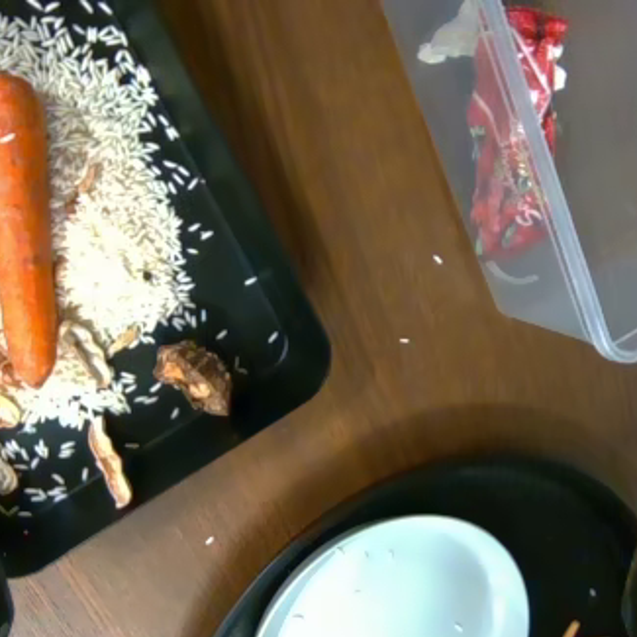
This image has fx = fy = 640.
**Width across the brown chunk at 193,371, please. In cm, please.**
~2.5 centimeters

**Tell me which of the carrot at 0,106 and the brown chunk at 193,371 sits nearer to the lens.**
the carrot

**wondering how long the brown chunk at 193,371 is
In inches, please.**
~1.5 inches

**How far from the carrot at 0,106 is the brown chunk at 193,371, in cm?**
~13.7 centimeters

